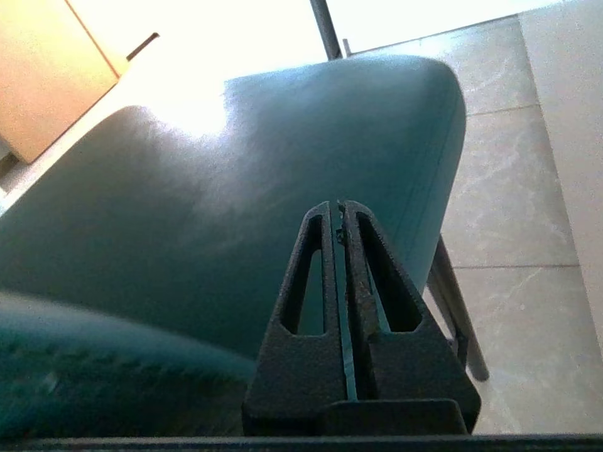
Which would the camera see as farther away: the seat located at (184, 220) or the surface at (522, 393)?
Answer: The surface at (522, 393).
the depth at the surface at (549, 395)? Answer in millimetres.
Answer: 648 millimetres.
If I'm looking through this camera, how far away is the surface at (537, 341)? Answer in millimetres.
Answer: 713 millimetres.
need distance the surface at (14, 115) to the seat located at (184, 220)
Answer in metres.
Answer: 2.633 metres.
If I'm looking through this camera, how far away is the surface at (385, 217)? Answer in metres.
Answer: 0.192 metres.
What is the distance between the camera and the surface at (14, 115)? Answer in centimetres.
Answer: 226.8 centimetres.
